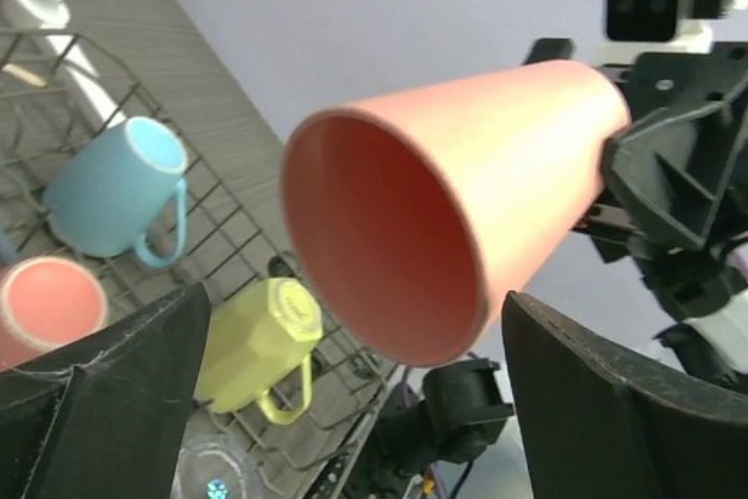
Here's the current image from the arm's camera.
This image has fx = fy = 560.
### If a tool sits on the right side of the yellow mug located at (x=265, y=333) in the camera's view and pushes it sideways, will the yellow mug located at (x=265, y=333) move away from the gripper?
yes

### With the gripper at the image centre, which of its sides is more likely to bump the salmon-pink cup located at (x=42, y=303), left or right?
left

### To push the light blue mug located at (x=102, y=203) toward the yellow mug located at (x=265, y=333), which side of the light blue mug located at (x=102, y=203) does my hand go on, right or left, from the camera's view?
left

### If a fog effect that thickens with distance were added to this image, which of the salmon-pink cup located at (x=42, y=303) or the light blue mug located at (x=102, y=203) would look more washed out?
the light blue mug

